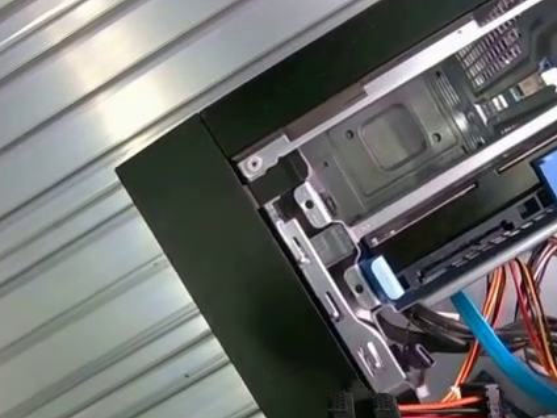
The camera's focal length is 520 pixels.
Find which of the disk located at (503, 238) and the point at (44, 412) lies farther from the camera.
[a] the disk located at (503, 238) [b] the point at (44, 412)
[b] the point at (44, 412)
What depth would a depth sensor at the camera report for the point at (331, 182)?
[a] 344 mm [b] 244 mm
[a] 344 mm
Pick the farther one: the point at (38, 40) or the point at (357, 333).
[a] the point at (38, 40) [b] the point at (357, 333)
[a] the point at (38, 40)
Say how far the point at (38, 40) is from the disk located at (503, 238).
[a] 329 mm [b] 568 mm [c] 980 mm [d] 191 mm
[a] 329 mm
How far from the camera would you say the point at (47, 249) is?
[a] 647 mm [b] 1925 mm [c] 1116 mm [d] 375 mm
[d] 375 mm
Find the depth of the point at (356, 80).
[a] 114 mm [b] 75 mm [c] 174 mm
[c] 174 mm
need distance the point at (40, 312) to the point at (47, 249)
[a] 94 mm [b] 45 mm [c] 199 mm
[b] 45 mm
